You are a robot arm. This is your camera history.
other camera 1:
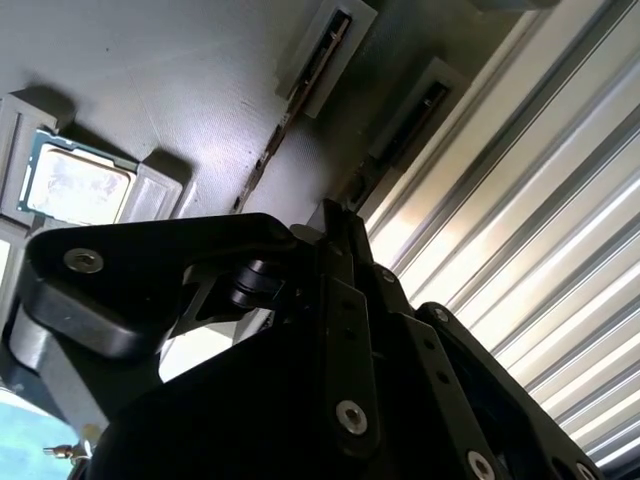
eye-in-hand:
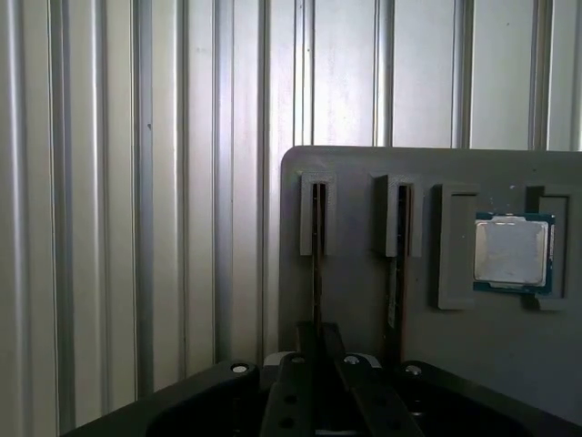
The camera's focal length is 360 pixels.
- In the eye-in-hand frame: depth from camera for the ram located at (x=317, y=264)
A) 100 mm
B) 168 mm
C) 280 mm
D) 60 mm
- B
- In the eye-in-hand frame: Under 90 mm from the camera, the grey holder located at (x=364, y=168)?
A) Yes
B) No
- B
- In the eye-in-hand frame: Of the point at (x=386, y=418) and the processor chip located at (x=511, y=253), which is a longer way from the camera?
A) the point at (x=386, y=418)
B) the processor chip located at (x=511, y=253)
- B
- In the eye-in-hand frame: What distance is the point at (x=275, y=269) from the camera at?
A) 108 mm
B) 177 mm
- B
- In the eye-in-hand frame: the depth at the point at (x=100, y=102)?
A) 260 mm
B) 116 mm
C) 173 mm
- C
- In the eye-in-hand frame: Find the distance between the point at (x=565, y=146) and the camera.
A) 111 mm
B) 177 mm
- B
